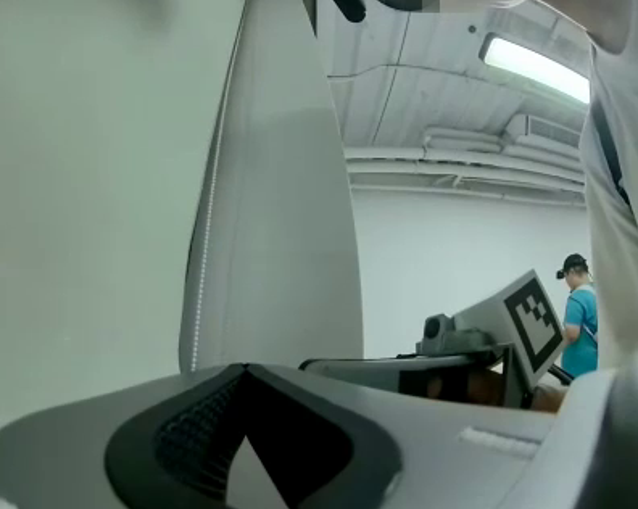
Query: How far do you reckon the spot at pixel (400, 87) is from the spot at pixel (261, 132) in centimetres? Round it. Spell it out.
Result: one hundred sixty-six centimetres
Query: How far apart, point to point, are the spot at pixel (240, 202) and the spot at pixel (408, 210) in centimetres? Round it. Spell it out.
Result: two hundred ten centimetres
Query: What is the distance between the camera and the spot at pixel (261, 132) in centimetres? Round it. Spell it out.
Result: thirty-eight centimetres
